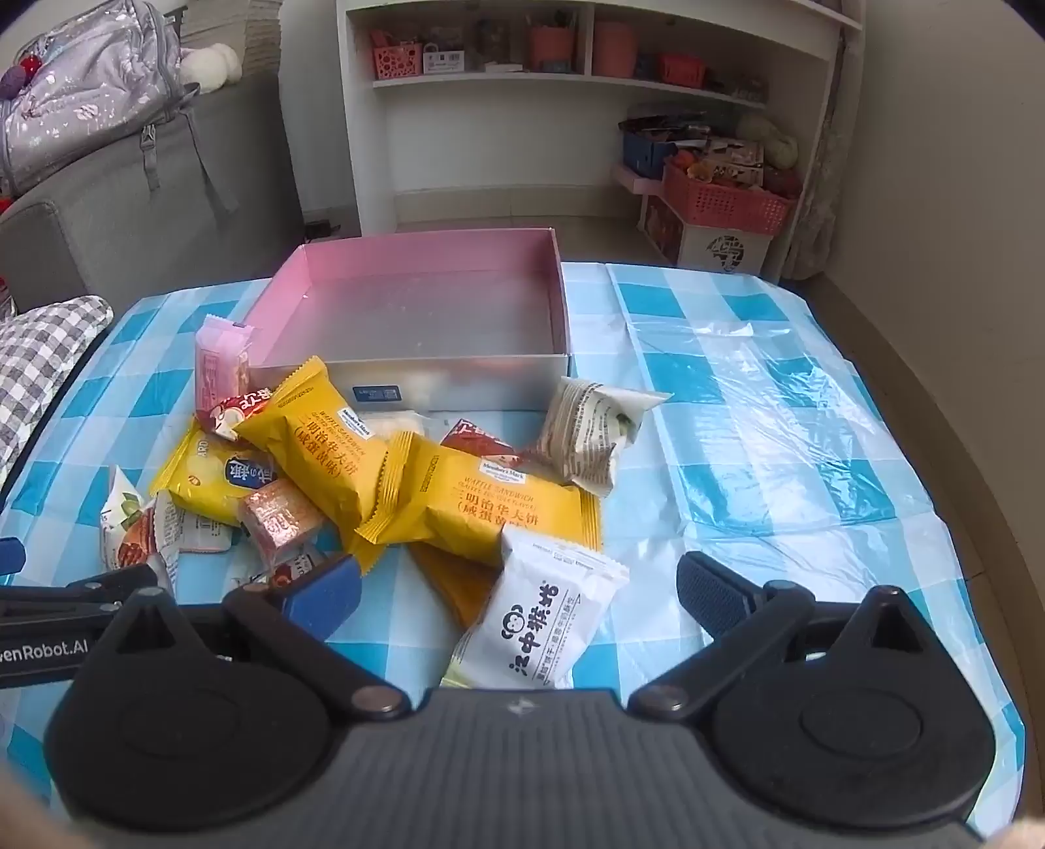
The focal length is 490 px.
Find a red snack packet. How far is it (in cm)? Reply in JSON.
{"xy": [466, 434], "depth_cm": 26.6}
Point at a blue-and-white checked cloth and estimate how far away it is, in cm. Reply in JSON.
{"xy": [771, 464], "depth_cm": 29.9}
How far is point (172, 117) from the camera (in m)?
0.472
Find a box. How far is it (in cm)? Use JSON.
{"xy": [441, 319], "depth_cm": 39.6}
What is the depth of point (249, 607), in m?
0.078
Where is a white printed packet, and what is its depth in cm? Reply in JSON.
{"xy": [553, 593], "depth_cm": 20.0}
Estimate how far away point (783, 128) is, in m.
0.844
